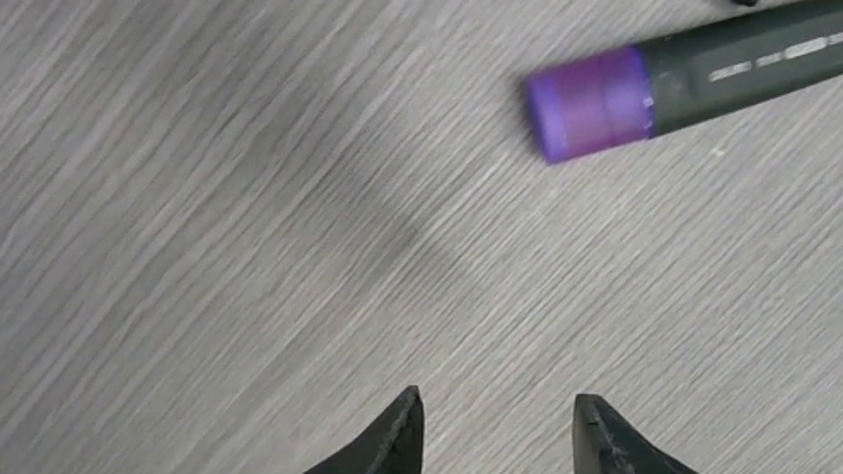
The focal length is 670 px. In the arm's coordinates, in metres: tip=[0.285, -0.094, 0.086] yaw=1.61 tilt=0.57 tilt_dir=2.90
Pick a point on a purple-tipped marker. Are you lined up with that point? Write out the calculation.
Purple-tipped marker: at (651, 87)
Spot straight below the gripper: (464, 301)
Offset right in the image ≈ 0.052 m
Offset up in the image ≈ 0.066 m
Image right, in the arm's axes = (cos(yaw), sin(yaw)) = (cos(1.61), sin(1.61)) = (-0.039, 0.999)
Image up, in the arm's axes = (-sin(yaw), cos(yaw)) = (-0.999, -0.039)
Move = offset right * image right + offset up * image up = 0.052 * (-0.039, 0.999) + 0.066 * (-0.999, -0.039) = (-0.068, 0.049) m
Goal = tip + move = (0.285, -0.094) + (-0.068, 0.049) = (0.217, -0.045) m
Length of the move = sqrt((-0.068)^2 + 0.049^2) = 0.084 m
Lined up (within 0.02 m)? 0.084 >= 0.02, so no
